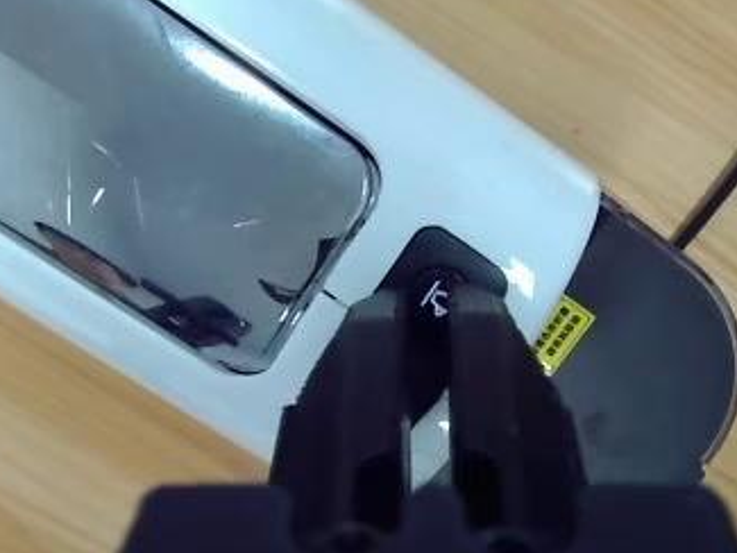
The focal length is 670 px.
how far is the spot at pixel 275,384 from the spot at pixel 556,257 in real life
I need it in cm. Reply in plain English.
Looks like 5.9 cm.
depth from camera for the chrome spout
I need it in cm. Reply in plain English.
The camera can't see the chrome spout from here.
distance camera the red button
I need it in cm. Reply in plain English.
There isn't a red button in this view.
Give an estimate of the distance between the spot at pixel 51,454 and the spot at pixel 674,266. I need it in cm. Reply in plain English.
Just about 33.5 cm.
